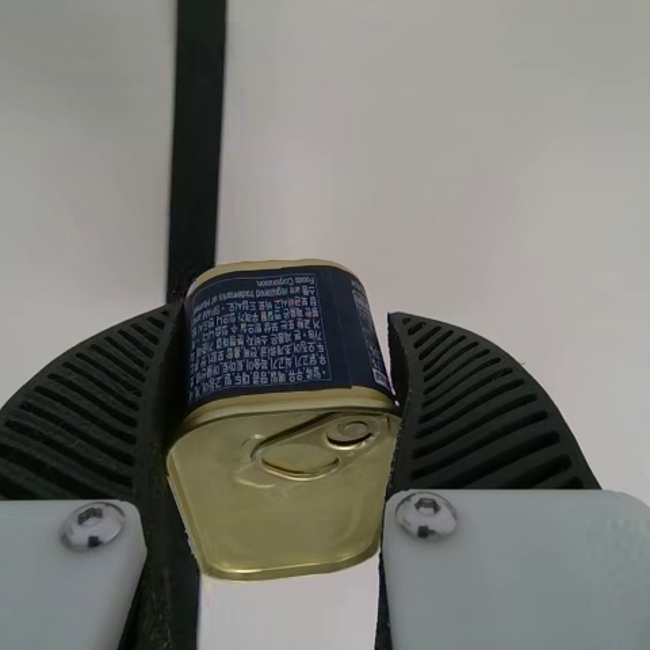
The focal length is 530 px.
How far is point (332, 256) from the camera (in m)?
0.286
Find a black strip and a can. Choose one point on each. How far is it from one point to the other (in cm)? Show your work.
Black strip: pixel (201, 19), depth: about 25.9 cm
Can: pixel (279, 459), depth: about 10.7 cm
Gap across the image: about 18.5 cm
Depth gap = 25.9 - 10.7 = 15.2 cm
Straight-line distance = sqrt(gap across the image^2 + depth gap^2) = sqrt(18.5^2 + 15.2^2) = 23.9 cm
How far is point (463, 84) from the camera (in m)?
0.290
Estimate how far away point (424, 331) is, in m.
0.114
